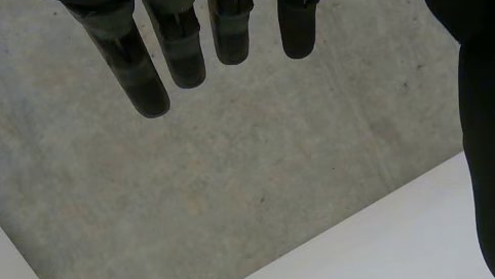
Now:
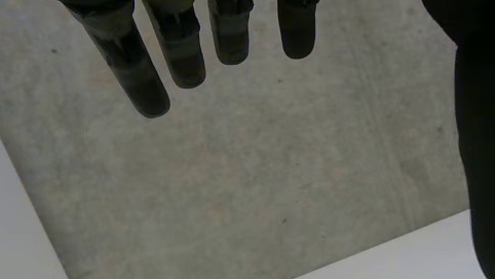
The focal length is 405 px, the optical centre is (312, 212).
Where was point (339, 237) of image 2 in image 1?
[320, 208]
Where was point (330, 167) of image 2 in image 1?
[300, 139]
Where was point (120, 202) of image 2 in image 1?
[90, 206]
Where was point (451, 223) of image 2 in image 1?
[430, 177]
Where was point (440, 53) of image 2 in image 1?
[393, 6]
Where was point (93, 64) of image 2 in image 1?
[37, 66]
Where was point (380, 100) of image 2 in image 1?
[340, 63]
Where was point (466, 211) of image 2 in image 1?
[444, 164]
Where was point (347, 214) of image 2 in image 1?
[325, 184]
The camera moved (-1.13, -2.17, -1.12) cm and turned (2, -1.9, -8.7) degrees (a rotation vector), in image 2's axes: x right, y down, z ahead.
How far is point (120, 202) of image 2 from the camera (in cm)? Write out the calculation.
Same point in image 1: (90, 206)
Lens distortion: small
Without the rotation = (90, 206) rotated by (-2, 1.9, 8.7) degrees = (110, 188)
Shift in y = 188 - 202 = -14 px
Pixels from centre = 188 - 212 = -24 px
Depth = (focal length * move down - pixels from centre * move ahead) / shift = (405 * (-2.17) - (-24) * (-1.12)) / (-14) = (-878.85 - 26.88) / (-14) = -905.73 / (-14) = 64.7 cm
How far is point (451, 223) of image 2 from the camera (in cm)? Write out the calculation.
Same point in image 1: (430, 177)
Lens distortion: small
Without the rotation = (430, 177) rotated by (-2, 1.9, 8.7) degrees = (447, 210)
Shift in y = 210 - 223 = -13 px
Pixels from centre = 210 - 212 = -2 px
Depth = (focal length * move down - pixels from centre * move ahead) / shift = (405 * (-2.17) - (-2) * (-1.12)) / (-13) = (-878.85 - 2.24) / (-13) = -881.09 / (-13) = 67.8 cm
